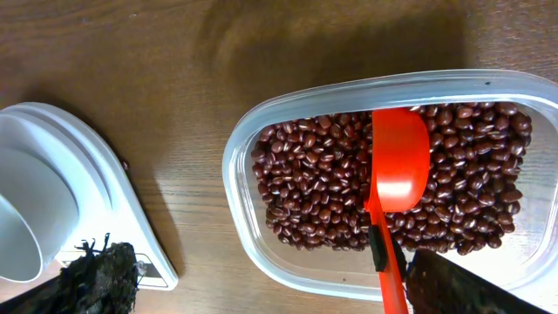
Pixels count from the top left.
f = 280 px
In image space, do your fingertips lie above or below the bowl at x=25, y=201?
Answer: The fingertips appear below the bowl at x=25, y=201 in the camera image.
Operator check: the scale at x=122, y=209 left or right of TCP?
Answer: Left, judging by the image.
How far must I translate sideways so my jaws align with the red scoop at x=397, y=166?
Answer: My estimate is 5.6 cm to the right.
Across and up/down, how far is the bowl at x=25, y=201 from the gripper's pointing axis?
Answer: Move 18.5 cm to the left and 4.4 cm down.
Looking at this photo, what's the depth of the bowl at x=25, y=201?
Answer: The bowl at x=25, y=201 sits about 20.6 cm away.
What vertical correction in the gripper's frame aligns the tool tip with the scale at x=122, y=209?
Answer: Move 8.3 cm down.
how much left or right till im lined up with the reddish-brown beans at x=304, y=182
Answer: Should be 1.6 cm to the right.
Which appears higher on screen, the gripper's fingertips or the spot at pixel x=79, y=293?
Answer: In the picture, the gripper's fingertips appear higher than the spot at pixel x=79, y=293.
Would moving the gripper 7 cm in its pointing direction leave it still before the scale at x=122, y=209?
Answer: yes
